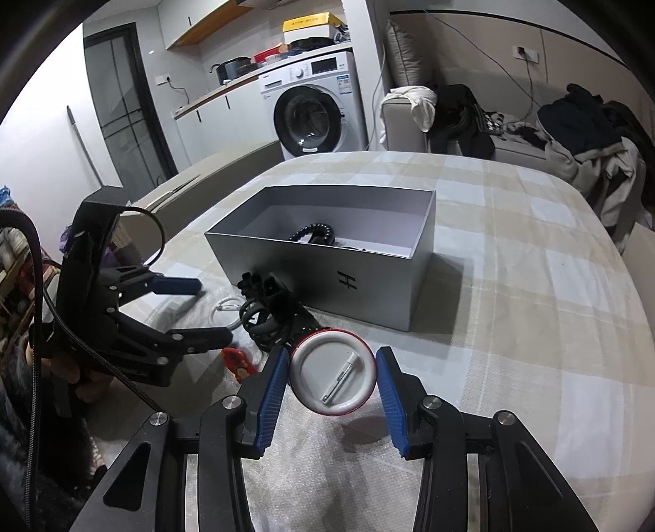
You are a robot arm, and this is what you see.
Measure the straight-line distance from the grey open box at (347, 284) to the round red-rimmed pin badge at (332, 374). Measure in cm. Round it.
7 centimetres

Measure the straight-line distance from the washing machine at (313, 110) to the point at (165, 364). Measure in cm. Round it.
156 centimetres

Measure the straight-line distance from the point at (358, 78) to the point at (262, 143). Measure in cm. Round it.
84 centimetres

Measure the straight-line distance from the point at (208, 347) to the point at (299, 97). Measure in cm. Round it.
149 centimetres

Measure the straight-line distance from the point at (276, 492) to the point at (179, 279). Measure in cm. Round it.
22 centimetres

